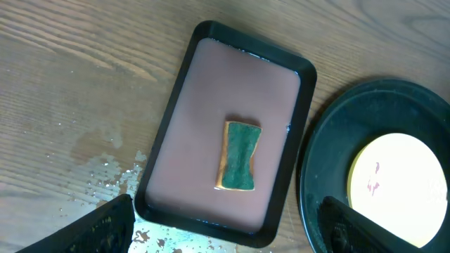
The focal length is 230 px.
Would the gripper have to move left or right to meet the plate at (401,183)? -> right
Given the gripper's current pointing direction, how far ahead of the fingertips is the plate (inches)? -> 8.9
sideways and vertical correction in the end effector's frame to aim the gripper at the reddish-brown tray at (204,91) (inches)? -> 1.3 left / 1.1 down
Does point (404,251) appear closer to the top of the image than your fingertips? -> No.
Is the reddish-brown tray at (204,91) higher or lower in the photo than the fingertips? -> Higher.
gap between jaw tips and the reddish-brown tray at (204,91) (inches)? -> 9.9
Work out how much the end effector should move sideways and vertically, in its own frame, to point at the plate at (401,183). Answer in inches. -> 11.5 right / 7.0 down
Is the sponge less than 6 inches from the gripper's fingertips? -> No.
